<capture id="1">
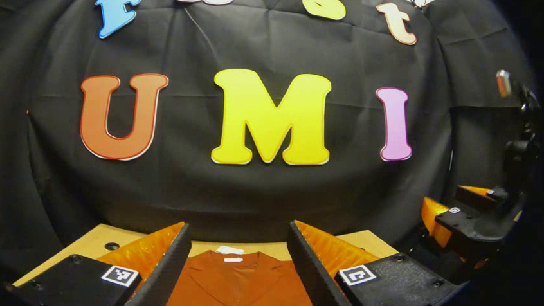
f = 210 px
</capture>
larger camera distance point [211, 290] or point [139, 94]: point [139, 94]
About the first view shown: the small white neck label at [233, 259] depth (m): 0.548
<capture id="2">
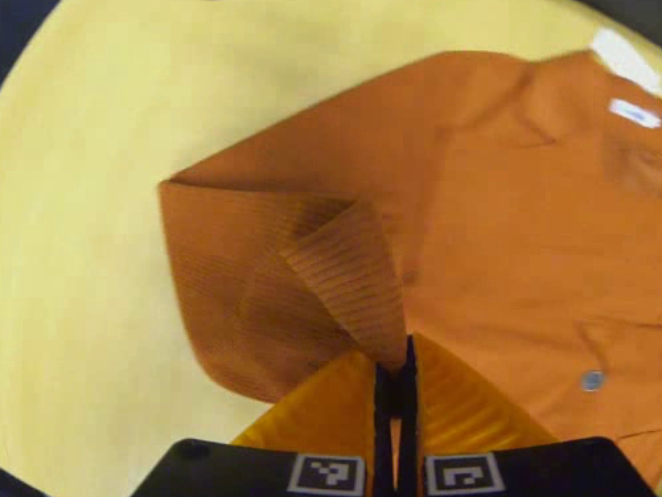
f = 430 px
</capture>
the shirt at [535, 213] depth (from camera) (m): 0.291
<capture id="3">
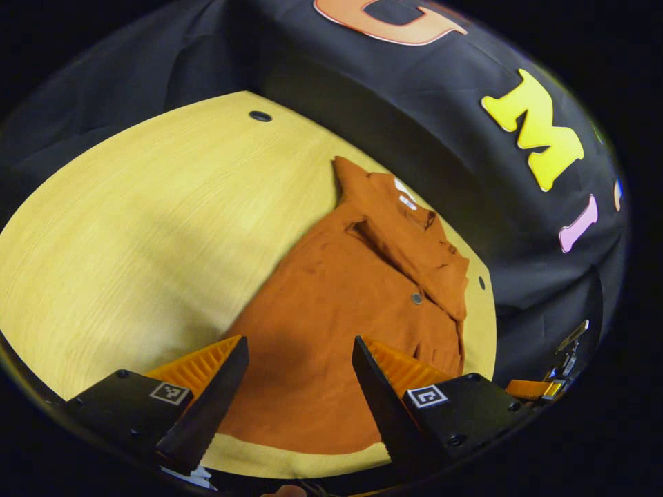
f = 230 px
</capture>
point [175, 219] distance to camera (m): 0.195
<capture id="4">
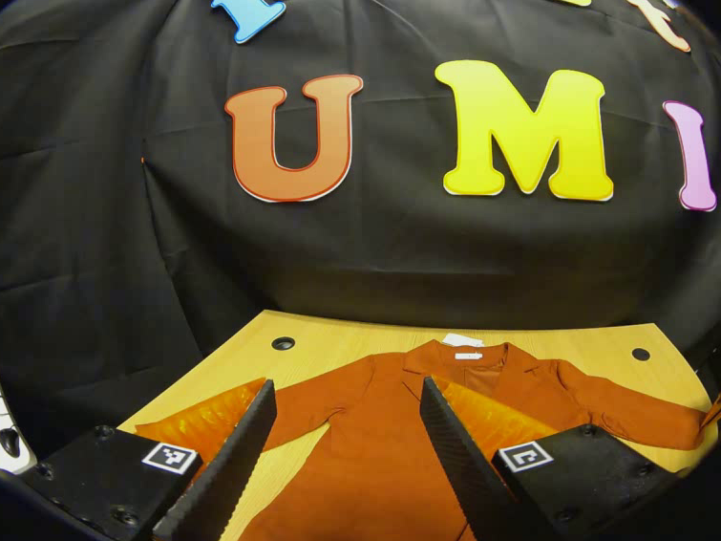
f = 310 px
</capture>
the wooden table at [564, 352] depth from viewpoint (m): 0.508
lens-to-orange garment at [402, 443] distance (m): 0.360
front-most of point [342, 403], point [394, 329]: point [342, 403]
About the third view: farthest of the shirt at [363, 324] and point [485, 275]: point [485, 275]
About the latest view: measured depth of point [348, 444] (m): 0.360
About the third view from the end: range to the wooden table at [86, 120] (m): 0.279
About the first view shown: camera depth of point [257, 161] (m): 0.570
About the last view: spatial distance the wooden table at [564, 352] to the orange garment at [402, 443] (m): 0.398
